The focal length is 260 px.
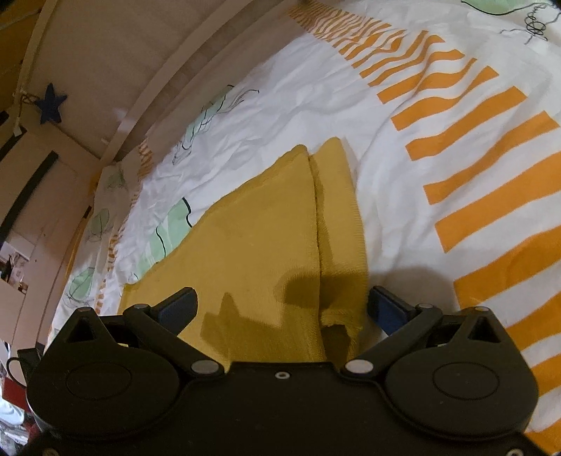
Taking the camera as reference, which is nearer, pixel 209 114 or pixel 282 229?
pixel 282 229

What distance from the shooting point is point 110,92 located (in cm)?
84.9

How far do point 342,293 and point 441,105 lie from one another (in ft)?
0.440

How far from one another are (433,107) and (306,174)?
103 mm

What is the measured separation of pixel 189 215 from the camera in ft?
1.006

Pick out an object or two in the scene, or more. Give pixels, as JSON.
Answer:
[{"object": "blue star", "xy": [50, 102]}]

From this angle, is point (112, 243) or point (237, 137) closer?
point (237, 137)

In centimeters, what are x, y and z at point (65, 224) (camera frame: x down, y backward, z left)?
(-3.1, -88.8, 99.4)

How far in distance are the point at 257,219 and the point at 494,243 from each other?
15.9cm

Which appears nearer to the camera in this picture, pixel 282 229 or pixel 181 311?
pixel 181 311

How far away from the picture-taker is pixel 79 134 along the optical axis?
98.4 cm

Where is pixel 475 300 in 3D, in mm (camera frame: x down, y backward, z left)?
(28, -83, -78)

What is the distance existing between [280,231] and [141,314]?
0.366ft

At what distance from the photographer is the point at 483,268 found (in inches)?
3.34

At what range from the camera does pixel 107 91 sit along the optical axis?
84.2 centimetres

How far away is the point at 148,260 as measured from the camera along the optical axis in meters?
0.380

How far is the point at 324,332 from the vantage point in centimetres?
12.1

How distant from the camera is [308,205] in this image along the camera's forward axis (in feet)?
0.555
